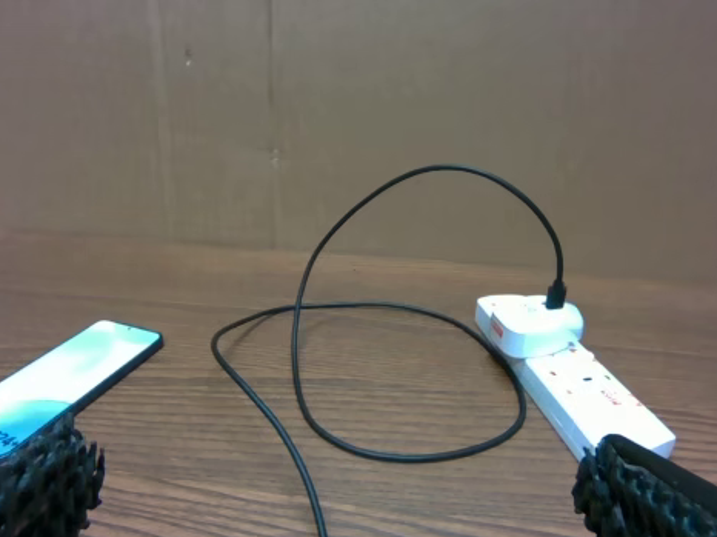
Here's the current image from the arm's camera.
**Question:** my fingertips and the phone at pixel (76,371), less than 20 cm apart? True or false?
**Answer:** False

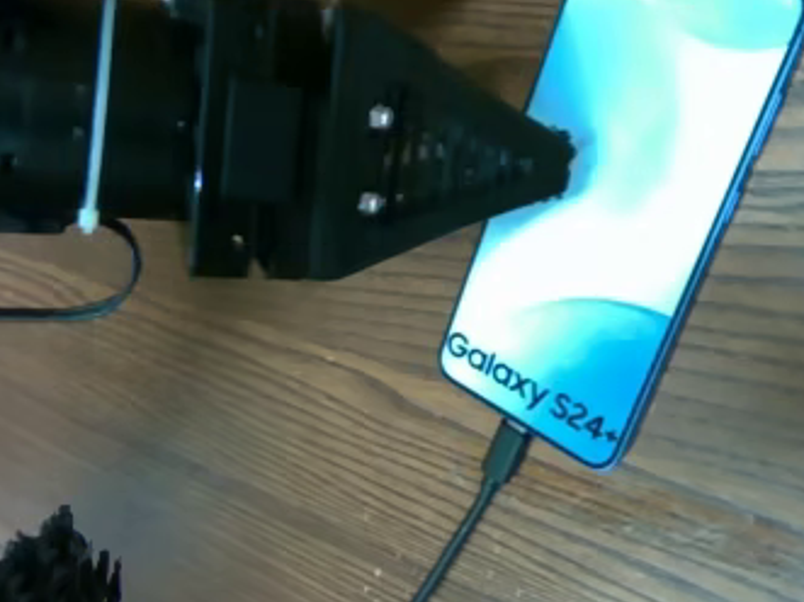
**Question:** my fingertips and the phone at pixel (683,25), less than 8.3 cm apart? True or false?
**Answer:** False

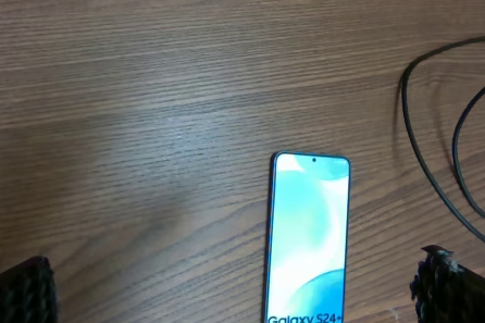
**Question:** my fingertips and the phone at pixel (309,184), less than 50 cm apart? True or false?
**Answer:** True

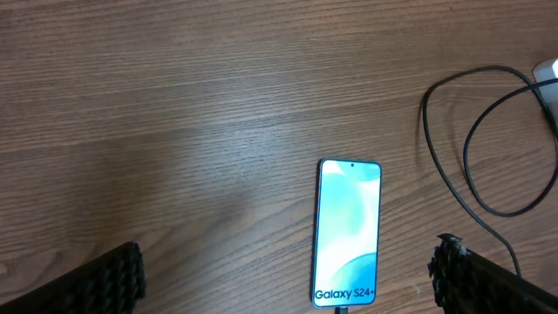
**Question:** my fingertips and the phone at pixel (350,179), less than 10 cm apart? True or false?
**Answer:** False

